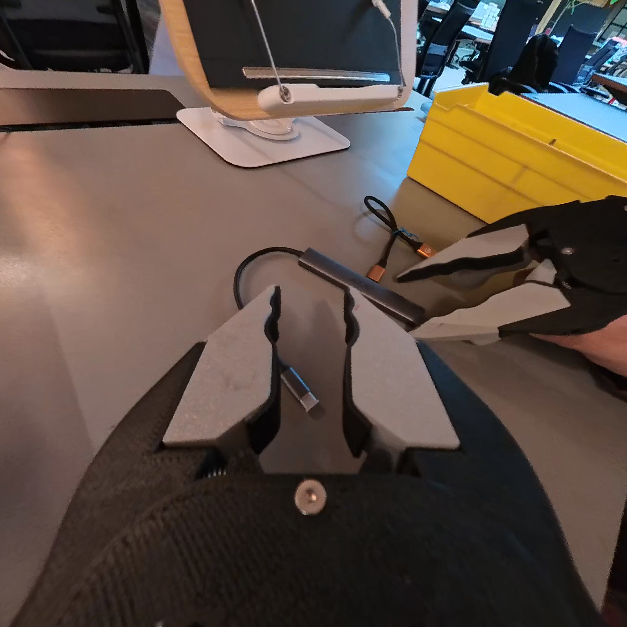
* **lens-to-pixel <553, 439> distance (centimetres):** 19.4
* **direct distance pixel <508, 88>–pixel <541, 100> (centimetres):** 31.5
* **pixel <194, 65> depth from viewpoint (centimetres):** 20.5
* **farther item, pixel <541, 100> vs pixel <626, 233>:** pixel <541, 100>
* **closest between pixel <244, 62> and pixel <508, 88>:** pixel <244, 62>
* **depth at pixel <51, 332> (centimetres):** 16.6
